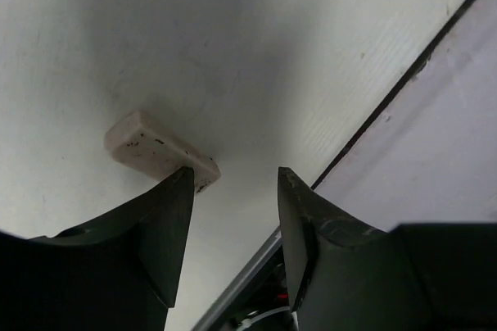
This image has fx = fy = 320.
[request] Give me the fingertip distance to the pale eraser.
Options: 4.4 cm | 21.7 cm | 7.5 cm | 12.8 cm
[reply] 4.4 cm
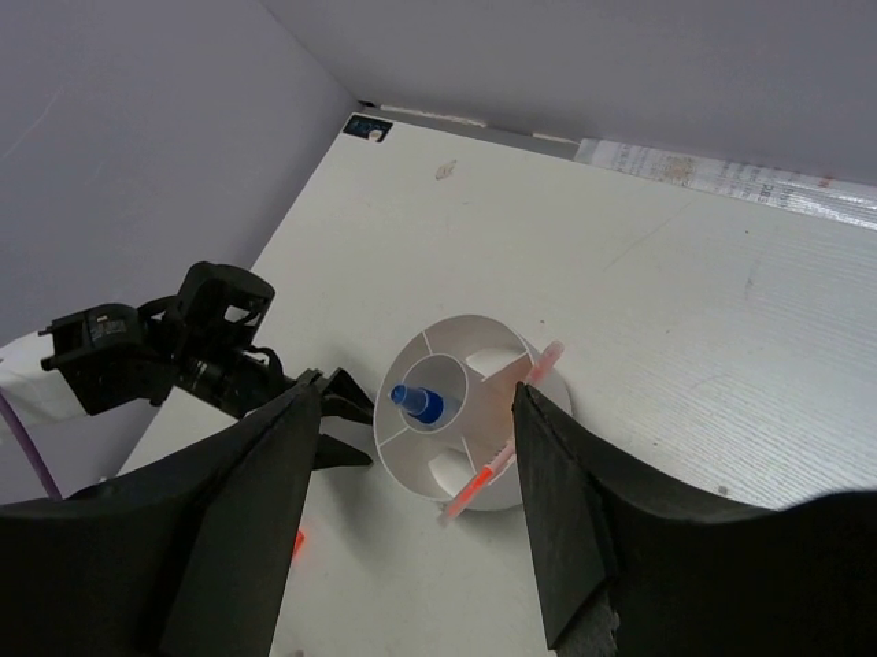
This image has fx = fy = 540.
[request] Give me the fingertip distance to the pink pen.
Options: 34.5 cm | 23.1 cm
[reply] 23.1 cm
